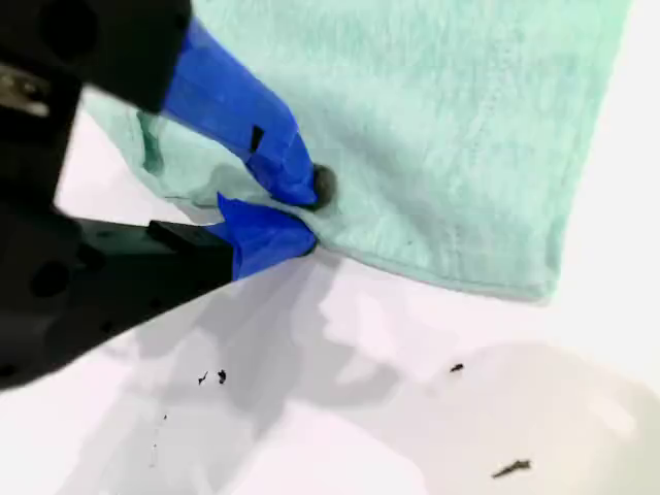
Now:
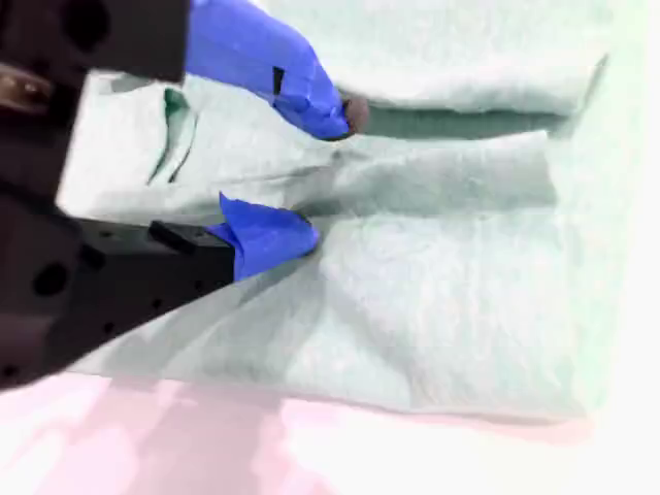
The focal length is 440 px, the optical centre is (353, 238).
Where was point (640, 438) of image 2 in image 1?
out of view
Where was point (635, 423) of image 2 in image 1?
out of view
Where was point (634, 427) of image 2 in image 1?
out of view
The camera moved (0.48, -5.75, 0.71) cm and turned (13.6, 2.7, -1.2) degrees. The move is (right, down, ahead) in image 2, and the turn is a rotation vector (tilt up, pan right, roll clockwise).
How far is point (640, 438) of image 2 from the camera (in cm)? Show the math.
Match in image 1: out of view, so can't triangulate
Estimated depth ≈ 10.4 cm
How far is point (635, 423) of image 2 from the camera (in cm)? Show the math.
Match in image 1: out of view, so can't triangulate
Estimated depth ≈ 10.5 cm
